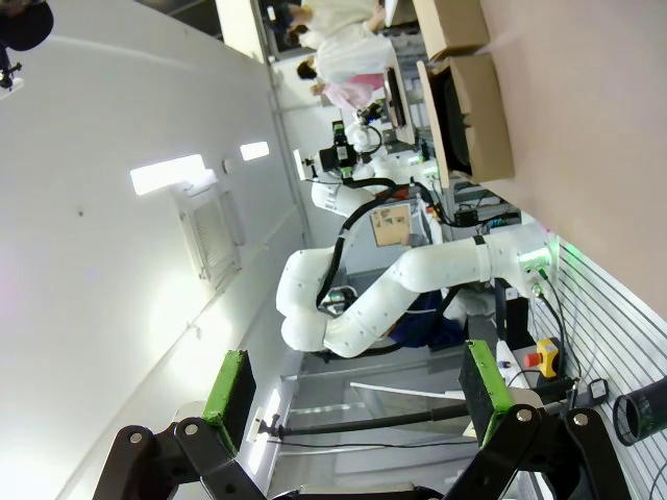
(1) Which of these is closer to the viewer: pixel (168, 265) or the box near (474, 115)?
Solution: the box near (474, 115)
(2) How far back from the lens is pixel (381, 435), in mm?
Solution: 3809 millimetres
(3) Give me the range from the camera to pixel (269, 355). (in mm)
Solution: 3902 millimetres
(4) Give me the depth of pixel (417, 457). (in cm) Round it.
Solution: 377 centimetres
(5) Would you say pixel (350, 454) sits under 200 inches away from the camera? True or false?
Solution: true
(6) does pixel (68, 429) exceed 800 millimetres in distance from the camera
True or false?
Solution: true
